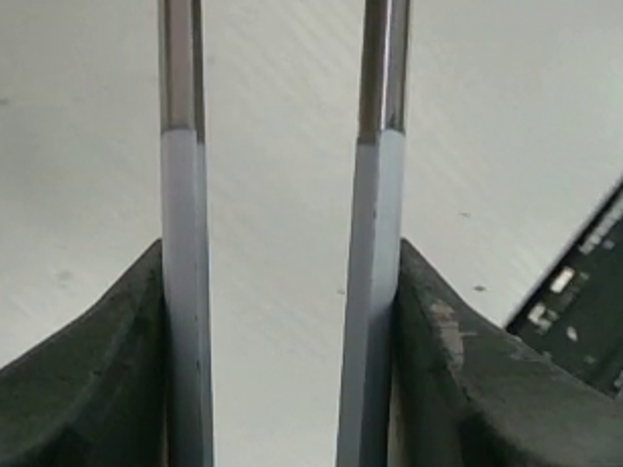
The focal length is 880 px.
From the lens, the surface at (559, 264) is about 360 mm away.
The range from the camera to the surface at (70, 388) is 86 mm.
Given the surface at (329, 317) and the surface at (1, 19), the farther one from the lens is the surface at (329, 317).
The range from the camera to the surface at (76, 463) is 70 mm.
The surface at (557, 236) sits 356 mm from the camera.
